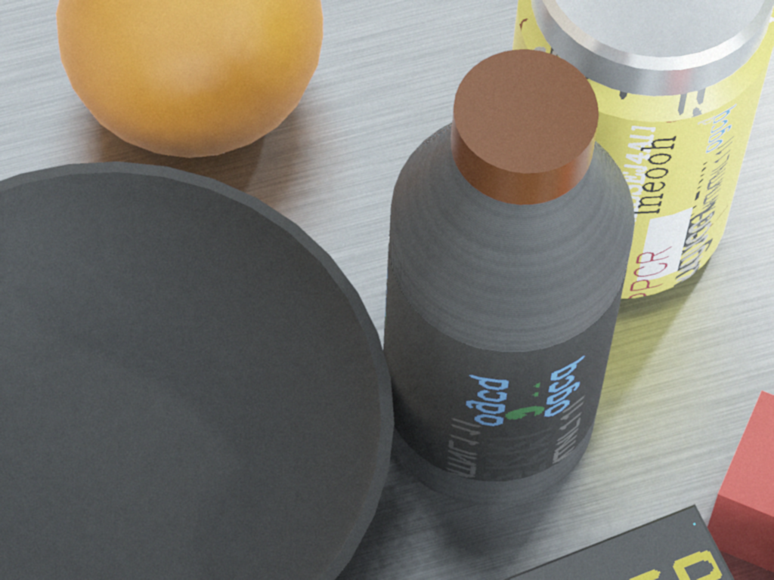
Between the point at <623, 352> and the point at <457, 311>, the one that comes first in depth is the point at <457, 311>.
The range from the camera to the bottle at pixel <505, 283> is 59 centimeters.
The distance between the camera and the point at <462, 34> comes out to 75 centimeters.
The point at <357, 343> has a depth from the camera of 67 centimeters.
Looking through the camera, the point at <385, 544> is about 68 centimeters away.
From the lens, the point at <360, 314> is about 66 centimeters away.
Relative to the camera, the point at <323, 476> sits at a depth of 67 centimeters.
